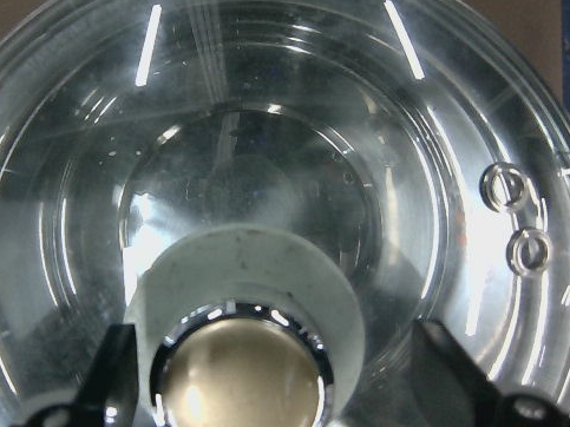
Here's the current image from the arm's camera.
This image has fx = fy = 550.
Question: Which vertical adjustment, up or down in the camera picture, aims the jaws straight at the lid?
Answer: up

